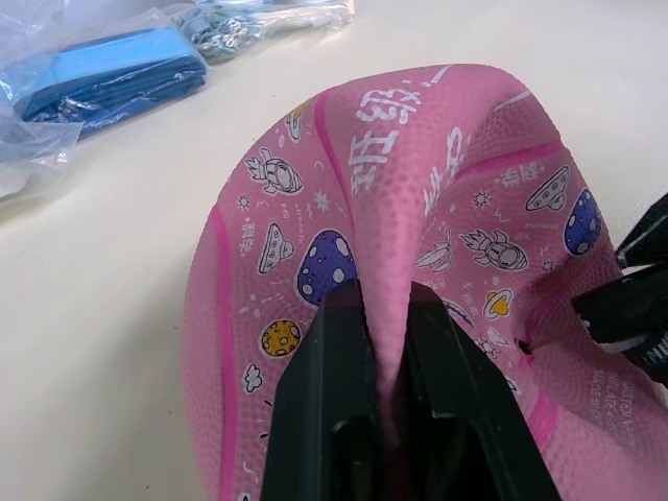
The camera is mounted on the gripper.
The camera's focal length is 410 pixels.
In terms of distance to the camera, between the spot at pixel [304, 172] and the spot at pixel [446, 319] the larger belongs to the spot at pixel [304, 172].
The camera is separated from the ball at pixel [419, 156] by 7.1 cm.
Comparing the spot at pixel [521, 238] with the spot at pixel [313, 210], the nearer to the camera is the spot at pixel [313, 210].
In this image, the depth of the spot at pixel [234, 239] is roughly 12.8 cm.
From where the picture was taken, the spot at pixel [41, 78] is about 37.5 cm away.
